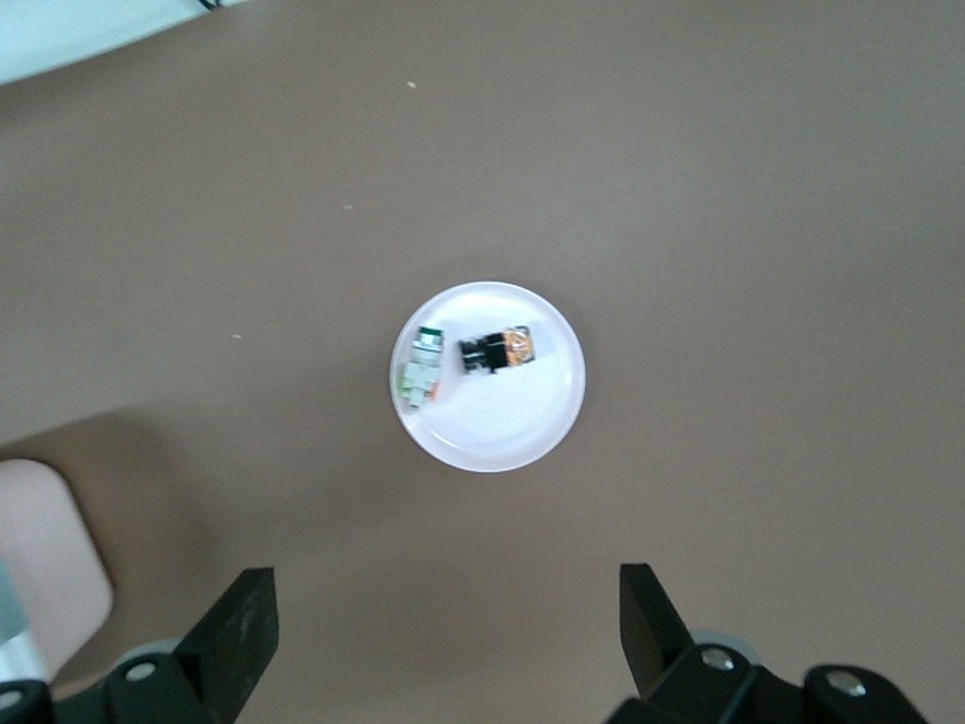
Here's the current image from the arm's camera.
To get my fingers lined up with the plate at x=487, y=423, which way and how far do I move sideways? 1.6 cm right
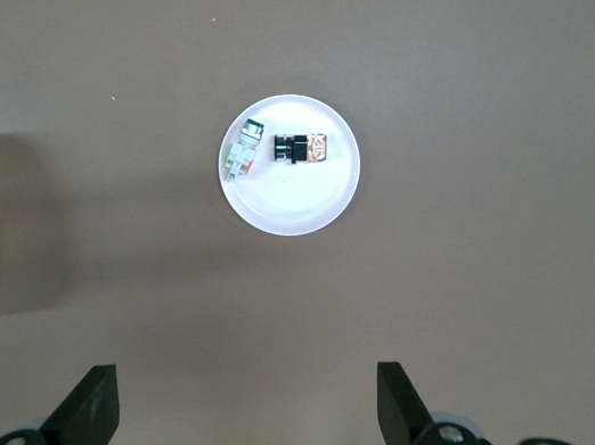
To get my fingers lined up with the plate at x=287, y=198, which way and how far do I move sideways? 3.1 cm right
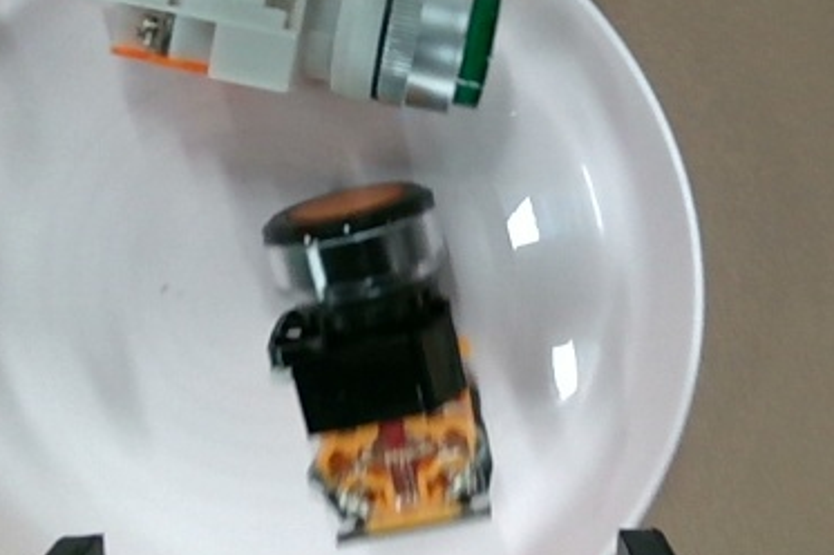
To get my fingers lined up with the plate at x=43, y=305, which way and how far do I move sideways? 7.3 cm left
